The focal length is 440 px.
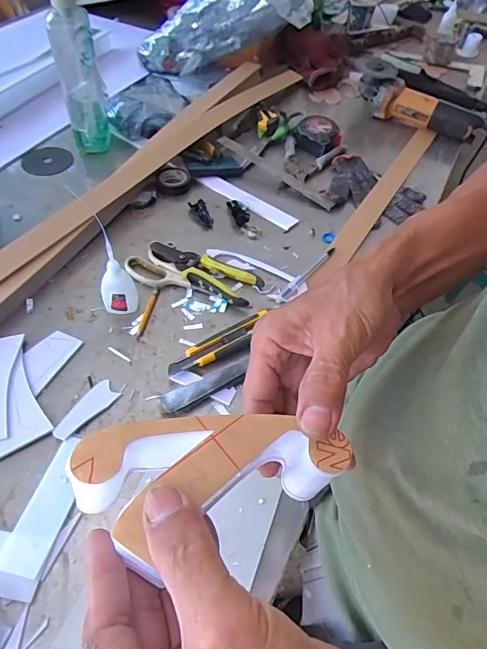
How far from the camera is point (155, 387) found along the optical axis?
0.521 meters

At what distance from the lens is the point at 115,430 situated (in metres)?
0.214

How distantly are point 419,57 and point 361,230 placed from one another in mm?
749

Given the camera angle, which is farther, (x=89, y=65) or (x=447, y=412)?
(x=89, y=65)

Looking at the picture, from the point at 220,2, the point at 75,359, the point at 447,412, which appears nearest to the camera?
the point at 447,412

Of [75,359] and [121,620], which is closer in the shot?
[121,620]

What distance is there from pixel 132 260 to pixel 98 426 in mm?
255

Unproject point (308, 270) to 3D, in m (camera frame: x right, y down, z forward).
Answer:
(0.095, -0.079, 0.647)

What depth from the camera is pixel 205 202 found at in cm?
73.8

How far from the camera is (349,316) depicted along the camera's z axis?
0.252m

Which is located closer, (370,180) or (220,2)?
(370,180)

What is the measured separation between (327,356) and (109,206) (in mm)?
552

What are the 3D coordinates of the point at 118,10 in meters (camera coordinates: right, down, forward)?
(-0.349, -0.874, 1.228)

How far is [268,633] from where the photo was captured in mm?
151

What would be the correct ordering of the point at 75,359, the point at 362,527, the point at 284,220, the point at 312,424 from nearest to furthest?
the point at 312,424 < the point at 362,527 < the point at 75,359 < the point at 284,220

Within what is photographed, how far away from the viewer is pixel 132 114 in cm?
81.0

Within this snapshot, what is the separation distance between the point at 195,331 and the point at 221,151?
41.0 centimetres

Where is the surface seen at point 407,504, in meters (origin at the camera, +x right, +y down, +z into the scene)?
(0.094, 0.104, 0.254)

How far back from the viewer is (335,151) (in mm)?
855

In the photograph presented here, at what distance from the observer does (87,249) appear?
2.121 ft

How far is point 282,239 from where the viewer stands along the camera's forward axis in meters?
0.706

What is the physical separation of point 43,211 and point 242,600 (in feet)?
2.304

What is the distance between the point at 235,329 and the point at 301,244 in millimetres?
219
